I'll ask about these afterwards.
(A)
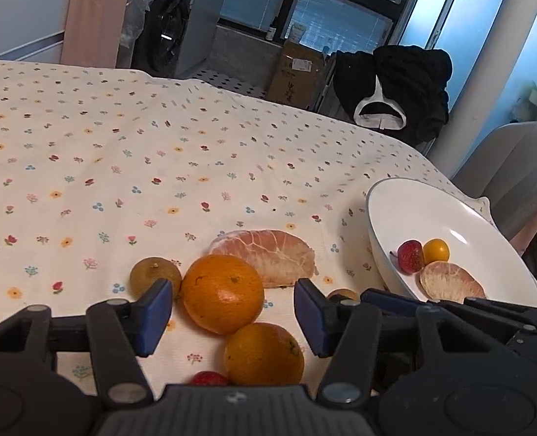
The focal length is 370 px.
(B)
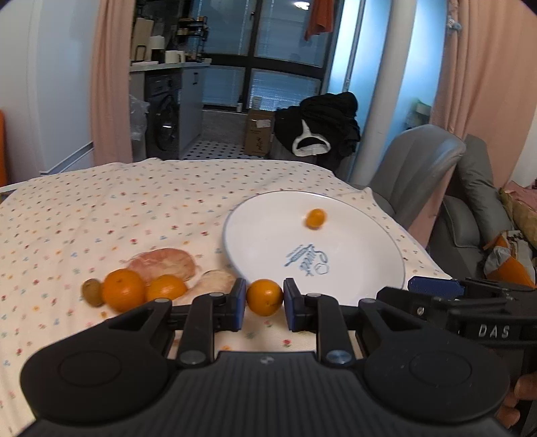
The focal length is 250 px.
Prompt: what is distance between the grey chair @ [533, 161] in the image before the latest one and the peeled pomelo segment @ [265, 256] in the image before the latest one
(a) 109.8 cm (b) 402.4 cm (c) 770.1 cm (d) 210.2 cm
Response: (a) 109.8 cm

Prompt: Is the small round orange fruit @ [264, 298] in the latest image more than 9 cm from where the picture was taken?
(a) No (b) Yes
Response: (b) Yes

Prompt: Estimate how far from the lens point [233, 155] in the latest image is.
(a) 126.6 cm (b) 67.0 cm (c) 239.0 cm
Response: (c) 239.0 cm

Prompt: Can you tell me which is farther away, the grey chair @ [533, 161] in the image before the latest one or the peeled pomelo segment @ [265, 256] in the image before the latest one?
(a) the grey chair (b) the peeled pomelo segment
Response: (a) the grey chair

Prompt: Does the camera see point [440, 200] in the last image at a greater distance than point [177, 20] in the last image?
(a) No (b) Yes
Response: (a) No

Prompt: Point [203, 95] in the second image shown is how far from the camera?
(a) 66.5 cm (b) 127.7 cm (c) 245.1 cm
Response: (c) 245.1 cm

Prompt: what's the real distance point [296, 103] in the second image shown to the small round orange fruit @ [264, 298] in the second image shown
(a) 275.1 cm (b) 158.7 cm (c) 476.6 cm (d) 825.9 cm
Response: (a) 275.1 cm

